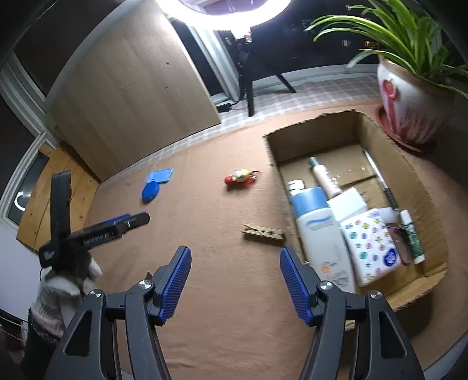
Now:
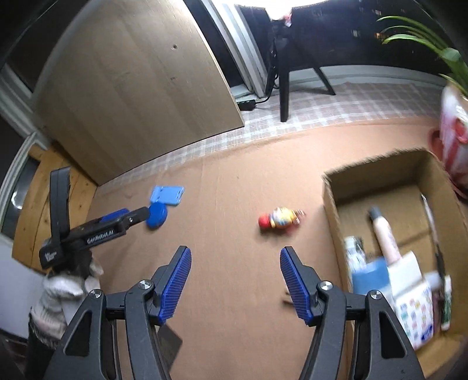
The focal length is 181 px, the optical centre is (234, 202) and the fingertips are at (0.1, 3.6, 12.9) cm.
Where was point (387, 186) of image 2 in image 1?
[330, 147]
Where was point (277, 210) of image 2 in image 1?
[237, 170]
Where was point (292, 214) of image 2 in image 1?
[249, 171]
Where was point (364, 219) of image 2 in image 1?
[307, 170]
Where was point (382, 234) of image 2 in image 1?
[320, 176]
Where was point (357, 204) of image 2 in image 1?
[300, 160]
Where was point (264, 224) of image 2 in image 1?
[228, 181]
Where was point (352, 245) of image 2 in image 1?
[294, 187]
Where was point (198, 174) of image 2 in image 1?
[184, 158]
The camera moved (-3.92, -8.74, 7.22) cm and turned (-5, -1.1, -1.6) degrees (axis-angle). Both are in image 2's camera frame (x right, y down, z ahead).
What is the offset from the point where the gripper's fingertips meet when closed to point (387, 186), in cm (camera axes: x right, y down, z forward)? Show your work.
Match in image 1: (330, 147)
Lens distortion: too large to triangulate
Depth ≈ 17.9 cm
Right of the camera ≈ 20.7 cm
Down from the camera ≈ -2.1 cm
From the fingertips = (right, down, depth) - fingertips = (20.7, -2.1, 17.9) - (0.1, 3.6, 12.9) = (20.6, -5.7, 5.0) cm
Between the fingers? no
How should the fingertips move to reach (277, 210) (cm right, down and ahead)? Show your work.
Match in image 1: (237, 170)
Lens distortion: small
With the camera's turn undone = (237, 170) rotated by (5, 1.1, 1.6) degrees = (242, 154)
Parallax in y = 154 - 210 = -56 px
Pixels from centre = 154 - 202 = -48 px
Depth = (focal length · move down - pixels from centre · move ahead) / parallax = (181 · (-8.74) - (-48) · 7.22) / (-56) = (-1581.94 - (-346.56)) / (-56) = -1235.38 / (-56) = 22.1 cm
Right of the camera = (x - centre x) · depth / focal length = (277 - 234) · 22.1 / 181 = 5.3 cm
Down from the camera = (y - centre y) · depth / focal length = (210 - 202) · 22.1 / 181 = 1.0 cm
From the fingertips = (right, down, depth) - fingertips = (5.3, 1.0, 22.1) - (0.1, 3.6, 12.9) = (5.2, -2.6, 9.2) cm
Between the fingers? no
